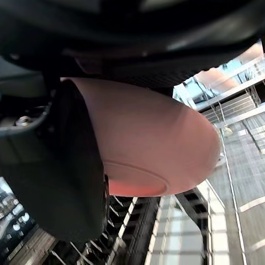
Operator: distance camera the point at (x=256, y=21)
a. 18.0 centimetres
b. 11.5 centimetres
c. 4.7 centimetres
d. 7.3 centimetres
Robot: c
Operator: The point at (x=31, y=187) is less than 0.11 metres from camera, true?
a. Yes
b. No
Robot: a
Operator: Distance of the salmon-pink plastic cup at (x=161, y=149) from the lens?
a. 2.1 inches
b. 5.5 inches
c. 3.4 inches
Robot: c
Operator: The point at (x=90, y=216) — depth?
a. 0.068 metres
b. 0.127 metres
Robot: a
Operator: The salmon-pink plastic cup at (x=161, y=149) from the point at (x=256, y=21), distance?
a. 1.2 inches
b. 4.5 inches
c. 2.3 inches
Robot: c
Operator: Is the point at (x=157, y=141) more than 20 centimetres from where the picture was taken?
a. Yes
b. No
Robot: b
